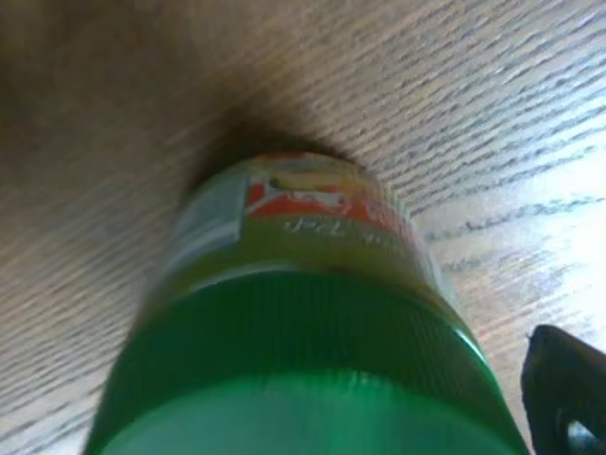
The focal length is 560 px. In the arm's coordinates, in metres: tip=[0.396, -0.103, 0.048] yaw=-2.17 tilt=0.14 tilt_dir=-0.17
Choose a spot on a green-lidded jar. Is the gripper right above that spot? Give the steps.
Green-lidded jar: at (303, 359)
Going straight down, the gripper lands at: (253, 218)
Gap right in the image ≈ 0.009 m
Gap up in the image ≈ 0.018 m (measured parallel to the ground, though from here the point appears below the landing spot)
Image right, in the arm's axes = (cos(yaw), sin(yaw)) = (cos(-2.17), sin(-2.17)) = (-0.564, -0.826)
Image up, in the arm's axes = (-sin(yaw), cos(yaw)) = (0.826, -0.564)
Move = gap right × image right + gap up × image up = 0.009 × (-0.564, -0.826) + 0.018 × (0.826, -0.564) = (0.010, -0.018) m
Goal = tip + move = (0.396, -0.103) + (0.010, -0.018) = (0.406, -0.121) m
Distance to move = √(0.010² + (-0.018)²) = 0.021 m
Lined up (within 0.02 m)? 0.021 ≥ 0.02, so no
